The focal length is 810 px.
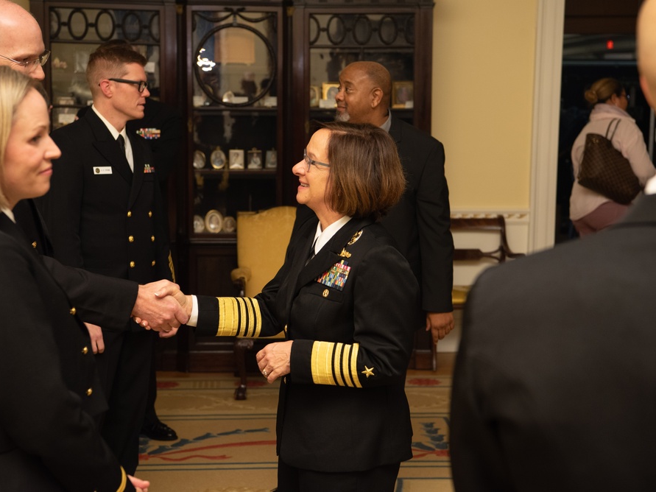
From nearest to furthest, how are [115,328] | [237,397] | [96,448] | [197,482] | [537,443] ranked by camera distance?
[537,443], [96,448], [115,328], [197,482], [237,397]

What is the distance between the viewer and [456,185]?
605 cm

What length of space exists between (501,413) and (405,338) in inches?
47.8

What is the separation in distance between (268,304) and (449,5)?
12.8 feet

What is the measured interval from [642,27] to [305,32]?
4.70 meters

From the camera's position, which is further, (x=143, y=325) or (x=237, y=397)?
(x=237, y=397)

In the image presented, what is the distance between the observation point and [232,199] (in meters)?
5.89

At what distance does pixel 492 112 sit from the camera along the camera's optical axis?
5.99 m

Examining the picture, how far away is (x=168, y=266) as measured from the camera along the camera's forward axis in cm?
387

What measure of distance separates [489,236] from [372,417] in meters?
4.01

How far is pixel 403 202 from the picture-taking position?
3.68 metres

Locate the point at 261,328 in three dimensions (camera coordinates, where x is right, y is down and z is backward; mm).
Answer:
(-214, 267, -2603)

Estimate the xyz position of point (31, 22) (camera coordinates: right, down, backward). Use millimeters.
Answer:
(-970, -730, -2628)

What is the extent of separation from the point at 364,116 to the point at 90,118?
126 centimetres

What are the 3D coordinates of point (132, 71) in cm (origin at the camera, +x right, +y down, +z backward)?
(-89, -79, -365)

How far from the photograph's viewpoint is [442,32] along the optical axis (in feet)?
19.3

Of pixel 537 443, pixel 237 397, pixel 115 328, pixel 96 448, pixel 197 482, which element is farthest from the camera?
pixel 237 397

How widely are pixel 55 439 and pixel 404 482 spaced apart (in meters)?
2.72

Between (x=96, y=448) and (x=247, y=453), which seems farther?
(x=247, y=453)

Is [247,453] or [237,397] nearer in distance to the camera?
[247,453]

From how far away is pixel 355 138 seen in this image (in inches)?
95.0

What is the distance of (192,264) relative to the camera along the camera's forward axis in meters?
5.74

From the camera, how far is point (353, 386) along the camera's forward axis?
222 centimetres
